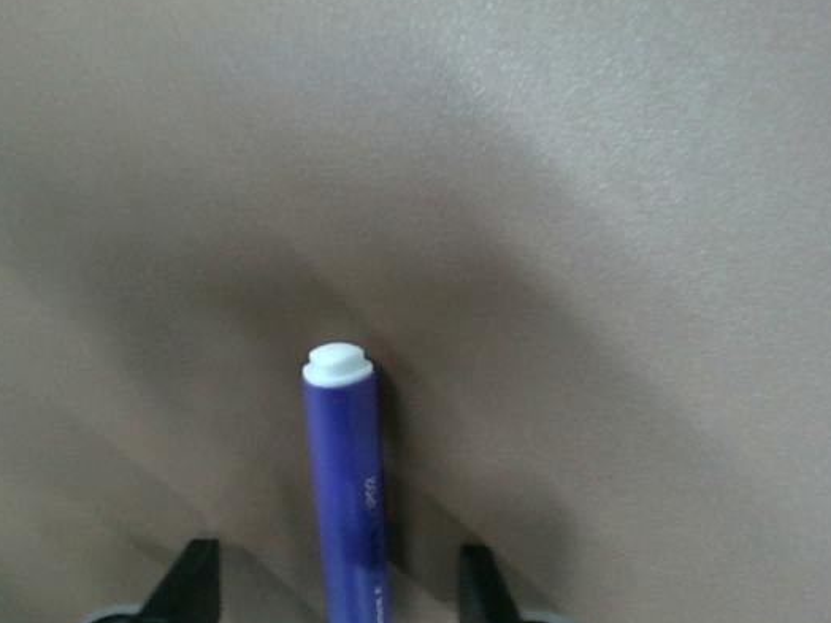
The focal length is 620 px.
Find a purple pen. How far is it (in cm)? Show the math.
Position in the image: (352, 525)
Edge pixels: (319, 531), (384, 526)
Size in the image = √((384 - 319)² + (531 - 526)²) = 65 px
Real size ≈ 1.5 cm
Depth = focal length · real size / size in the image = 620 · 1.5 / 65 = 14.3 cm
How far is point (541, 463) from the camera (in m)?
0.137
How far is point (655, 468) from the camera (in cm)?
13.4
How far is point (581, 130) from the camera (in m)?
0.116
